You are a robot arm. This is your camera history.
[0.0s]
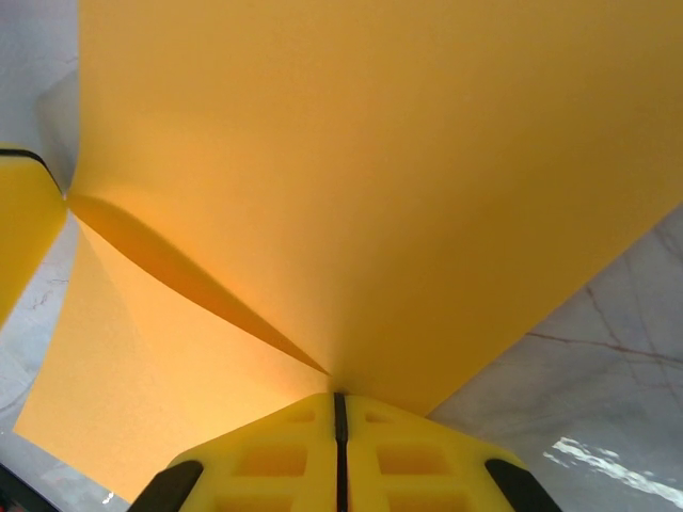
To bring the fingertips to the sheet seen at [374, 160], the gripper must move 0.2 inches to the right, 2.3 inches up and 0.2 inches back.
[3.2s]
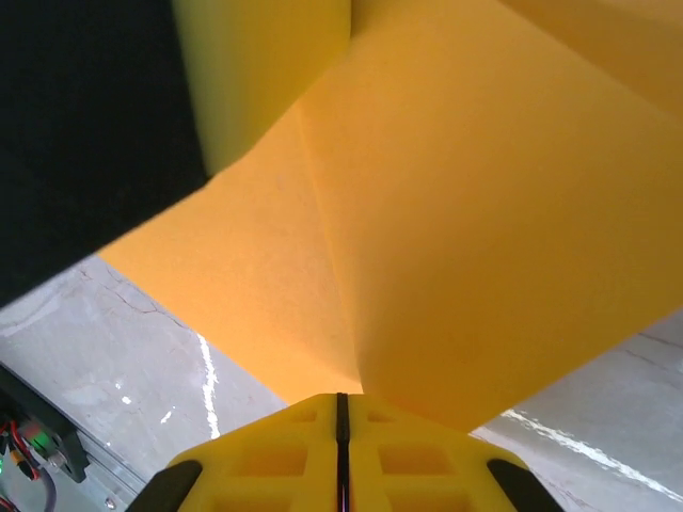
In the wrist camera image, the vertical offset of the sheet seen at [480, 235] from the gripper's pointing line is 1.7 inches up.
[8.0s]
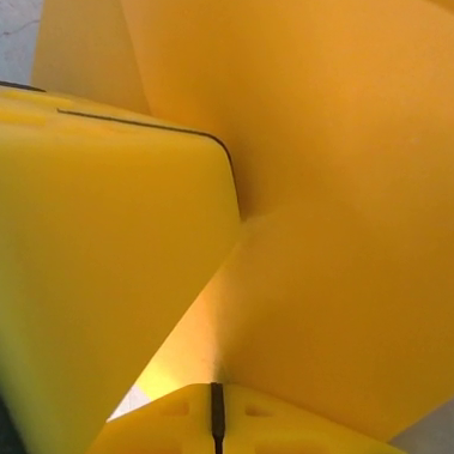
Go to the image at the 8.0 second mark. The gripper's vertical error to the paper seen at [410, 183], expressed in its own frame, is 2.0 inches up.
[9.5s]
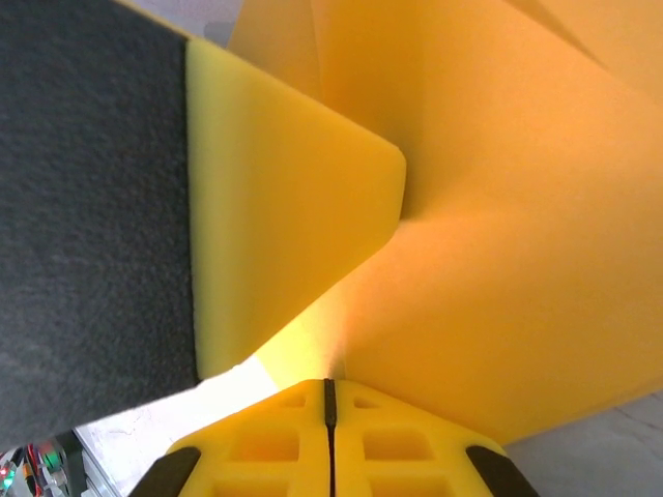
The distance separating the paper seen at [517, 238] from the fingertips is 2.2 inches.
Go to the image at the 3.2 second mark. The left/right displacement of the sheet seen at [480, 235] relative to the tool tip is 0.9 inches to the right.
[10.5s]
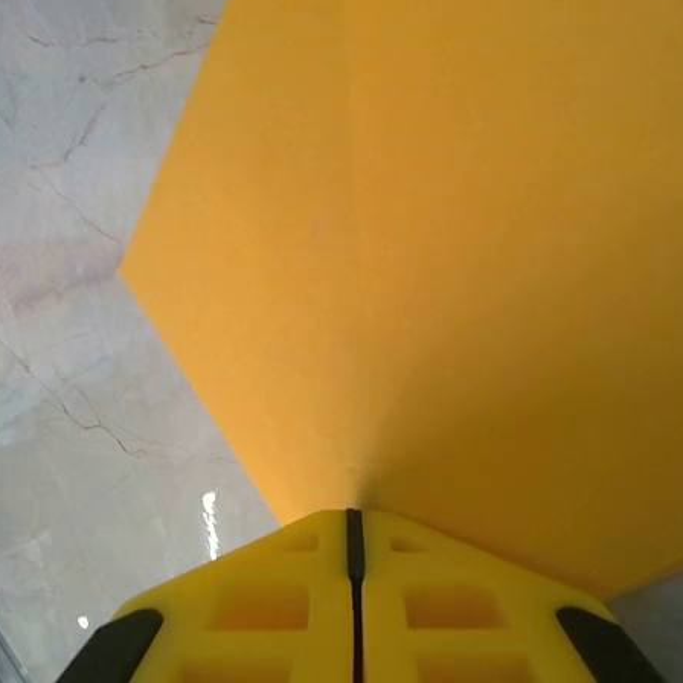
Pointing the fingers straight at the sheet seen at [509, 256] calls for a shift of 0.6 inches to the right and 1.9 inches up.
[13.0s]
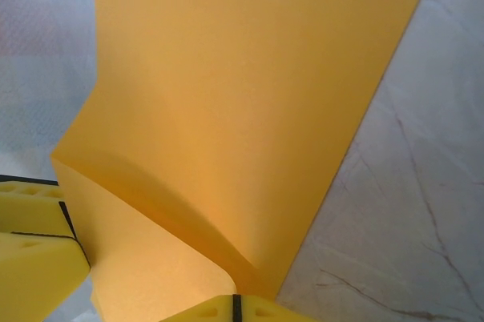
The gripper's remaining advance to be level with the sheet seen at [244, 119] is 0.5 inches.
